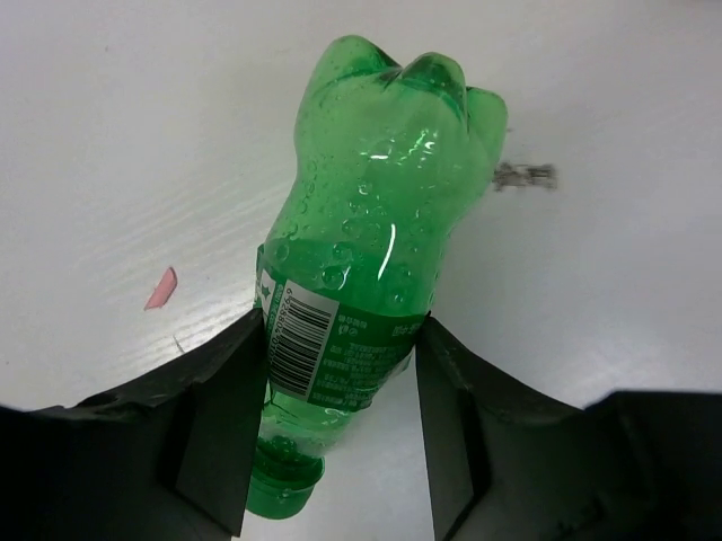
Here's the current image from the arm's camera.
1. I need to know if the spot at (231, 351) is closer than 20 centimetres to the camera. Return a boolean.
true
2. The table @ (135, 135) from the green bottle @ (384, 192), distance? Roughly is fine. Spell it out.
fourteen centimetres
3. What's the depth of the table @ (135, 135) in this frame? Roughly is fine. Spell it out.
twenty centimetres
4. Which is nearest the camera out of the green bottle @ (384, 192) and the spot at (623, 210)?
the green bottle @ (384, 192)
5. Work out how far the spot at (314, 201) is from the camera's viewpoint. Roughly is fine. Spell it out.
twelve centimetres
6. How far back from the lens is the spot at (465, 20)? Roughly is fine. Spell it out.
nineteen centimetres
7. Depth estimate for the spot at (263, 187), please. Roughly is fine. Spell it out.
twenty centimetres
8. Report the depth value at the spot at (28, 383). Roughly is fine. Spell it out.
twenty centimetres
